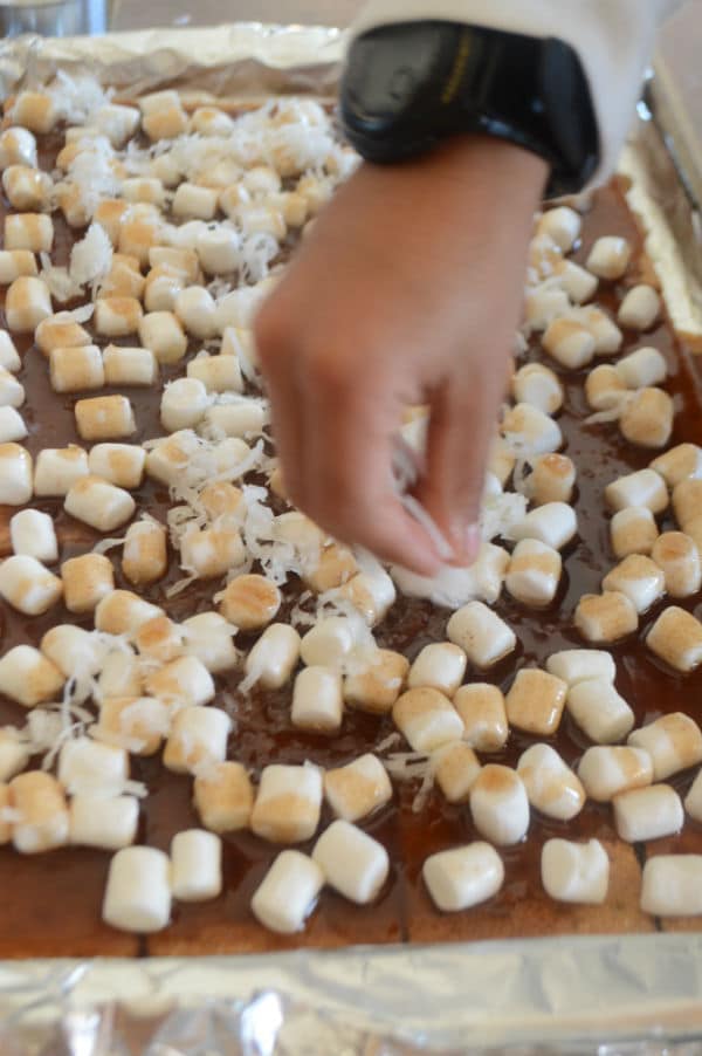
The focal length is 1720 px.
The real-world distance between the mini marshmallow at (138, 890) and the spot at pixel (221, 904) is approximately 15mm.
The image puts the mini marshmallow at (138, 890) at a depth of 262mm.
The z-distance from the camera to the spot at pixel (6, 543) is 319mm.
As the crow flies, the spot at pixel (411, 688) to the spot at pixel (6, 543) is 82mm.
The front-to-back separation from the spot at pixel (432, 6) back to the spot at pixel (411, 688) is 81mm.
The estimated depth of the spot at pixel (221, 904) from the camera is 270mm.
